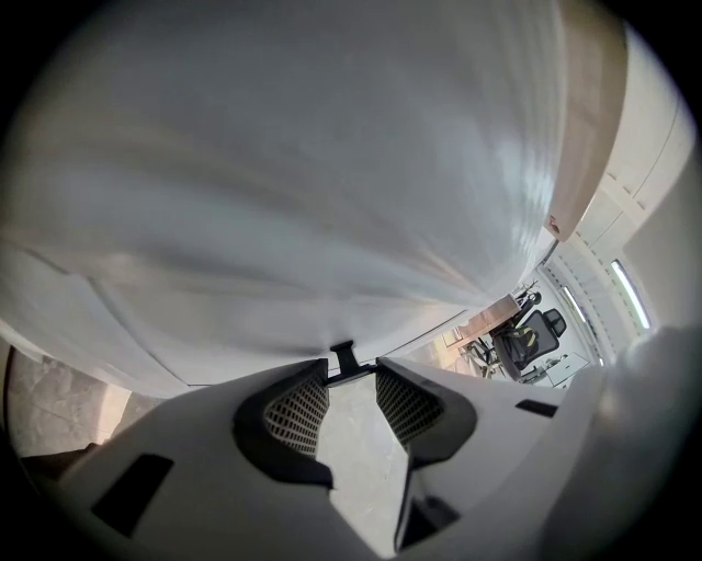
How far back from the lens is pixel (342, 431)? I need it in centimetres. about 49.6 centimetres
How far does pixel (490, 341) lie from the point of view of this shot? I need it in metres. about 1.796 metres
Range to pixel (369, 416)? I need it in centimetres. about 58.9 centimetres
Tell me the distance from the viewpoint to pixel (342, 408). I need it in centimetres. about 56.0 centimetres
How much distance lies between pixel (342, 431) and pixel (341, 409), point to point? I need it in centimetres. about 8.5 centimetres
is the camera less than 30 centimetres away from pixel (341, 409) nope
